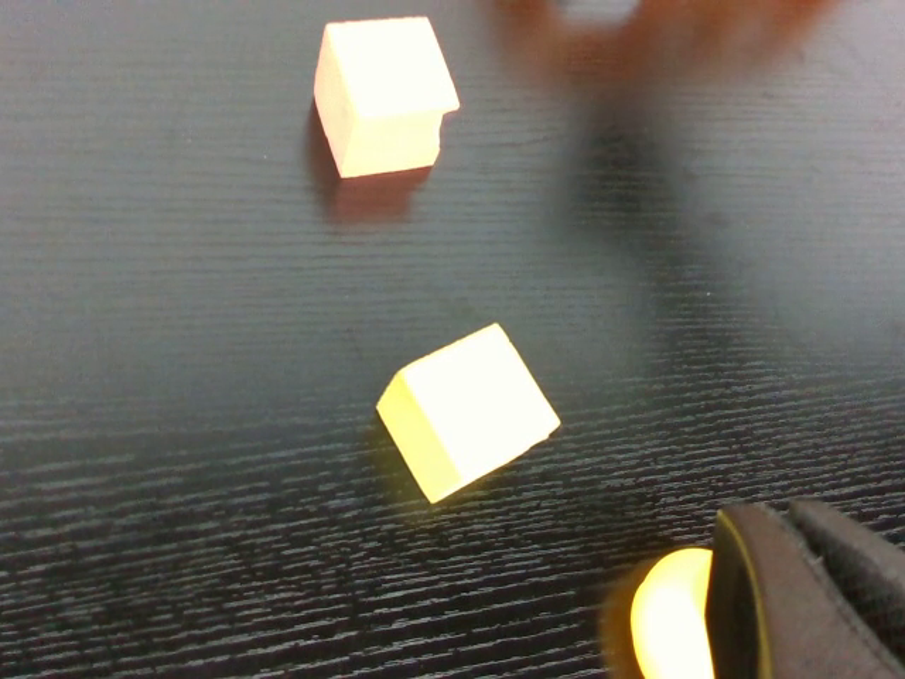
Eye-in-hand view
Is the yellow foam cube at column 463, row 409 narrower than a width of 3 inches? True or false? true
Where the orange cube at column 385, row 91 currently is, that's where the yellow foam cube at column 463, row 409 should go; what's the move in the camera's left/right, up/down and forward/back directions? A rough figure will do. left: 1 inch / up: 4 inches / forward: 2 inches
